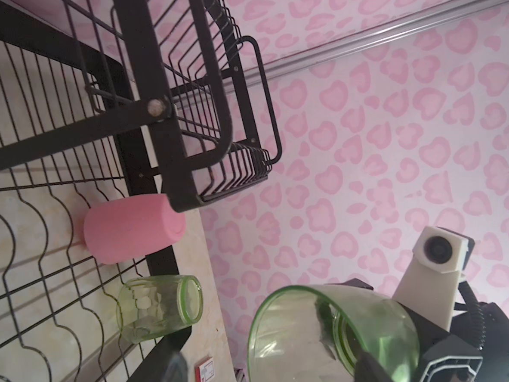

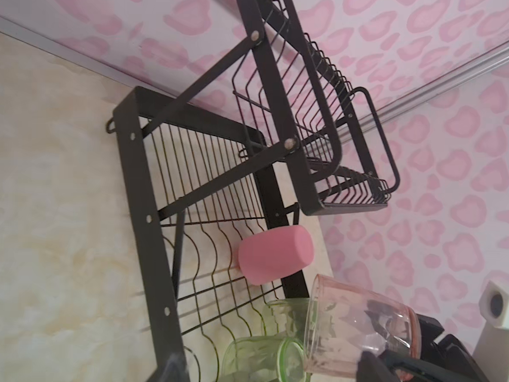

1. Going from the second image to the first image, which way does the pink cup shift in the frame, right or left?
left
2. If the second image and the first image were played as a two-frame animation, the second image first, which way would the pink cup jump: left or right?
left
